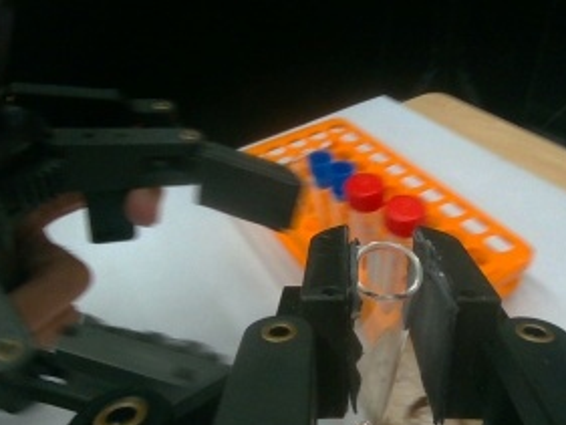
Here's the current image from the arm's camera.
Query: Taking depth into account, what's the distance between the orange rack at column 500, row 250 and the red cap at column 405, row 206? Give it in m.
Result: 0.114 metres
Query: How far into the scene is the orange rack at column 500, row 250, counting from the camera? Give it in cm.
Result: 29.1 centimetres
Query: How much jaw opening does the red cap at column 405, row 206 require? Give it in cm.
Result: 1.8 centimetres
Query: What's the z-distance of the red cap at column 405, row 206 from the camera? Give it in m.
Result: 0.208 metres
